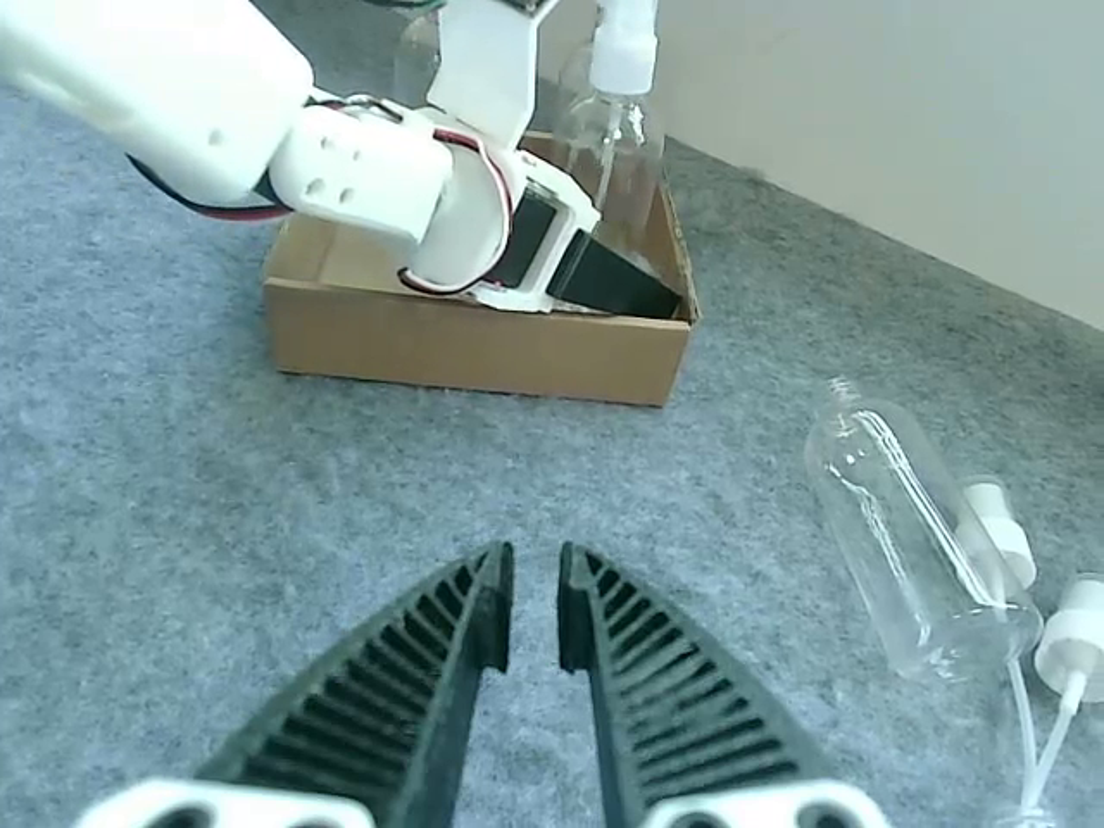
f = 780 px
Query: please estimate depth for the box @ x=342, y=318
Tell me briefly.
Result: The image puts the box @ x=342, y=318 at a depth of 271mm.
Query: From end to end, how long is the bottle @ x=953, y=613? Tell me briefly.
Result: The physical length of the bottle @ x=953, y=613 comes to roughly 117mm.
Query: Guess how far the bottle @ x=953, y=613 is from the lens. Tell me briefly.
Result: The distance between the lens and the bottle @ x=953, y=613 is 252mm.
